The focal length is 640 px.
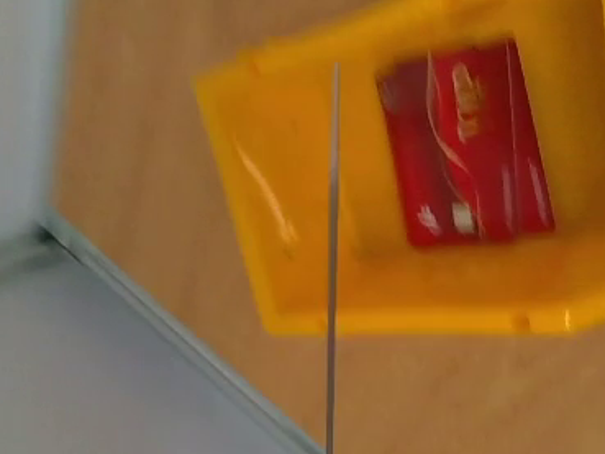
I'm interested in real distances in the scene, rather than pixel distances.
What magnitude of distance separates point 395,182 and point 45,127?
312 mm

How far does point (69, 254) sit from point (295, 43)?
0.396 meters

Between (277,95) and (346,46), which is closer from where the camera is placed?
(346,46)

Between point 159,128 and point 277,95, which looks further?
point 159,128

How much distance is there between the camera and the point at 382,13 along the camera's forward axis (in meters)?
0.221

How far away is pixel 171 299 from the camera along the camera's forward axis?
1.533 ft

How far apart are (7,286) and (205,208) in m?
0.229

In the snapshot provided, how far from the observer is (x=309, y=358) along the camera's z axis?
39.8cm

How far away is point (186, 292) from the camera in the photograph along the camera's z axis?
17.88 inches

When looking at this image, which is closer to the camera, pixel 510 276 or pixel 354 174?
pixel 510 276

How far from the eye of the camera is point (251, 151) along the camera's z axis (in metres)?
0.291

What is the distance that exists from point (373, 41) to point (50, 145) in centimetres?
35.1

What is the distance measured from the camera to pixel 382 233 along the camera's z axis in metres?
0.331

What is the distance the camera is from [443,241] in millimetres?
307

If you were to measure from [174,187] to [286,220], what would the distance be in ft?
0.488

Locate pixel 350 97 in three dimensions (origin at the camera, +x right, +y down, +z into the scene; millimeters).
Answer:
(24, -64, 324)

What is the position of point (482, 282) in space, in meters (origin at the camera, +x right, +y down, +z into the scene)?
(0.071, 0.022, 0.250)

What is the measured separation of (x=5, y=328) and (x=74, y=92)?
7.56 inches

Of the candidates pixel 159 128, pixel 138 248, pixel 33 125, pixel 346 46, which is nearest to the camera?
pixel 346 46

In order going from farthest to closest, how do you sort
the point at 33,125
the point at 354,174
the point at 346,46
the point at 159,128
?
the point at 33,125
the point at 159,128
the point at 354,174
the point at 346,46

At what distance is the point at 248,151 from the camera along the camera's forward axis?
29.0 cm

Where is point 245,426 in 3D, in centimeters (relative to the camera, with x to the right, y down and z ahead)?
(-4.5, 15.7, 49.5)

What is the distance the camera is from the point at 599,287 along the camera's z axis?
0.213 meters
